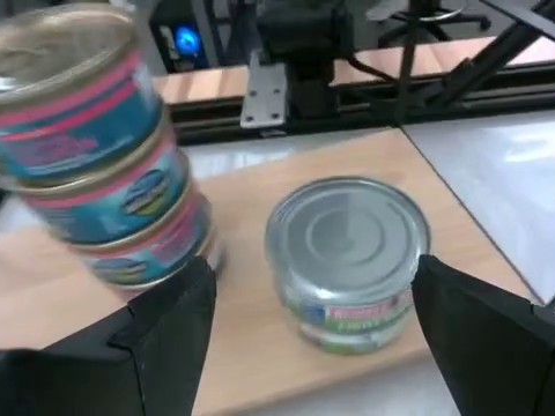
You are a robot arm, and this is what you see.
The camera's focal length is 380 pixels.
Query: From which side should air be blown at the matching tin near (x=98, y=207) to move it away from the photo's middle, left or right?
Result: right
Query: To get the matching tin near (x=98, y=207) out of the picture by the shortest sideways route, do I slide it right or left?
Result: left
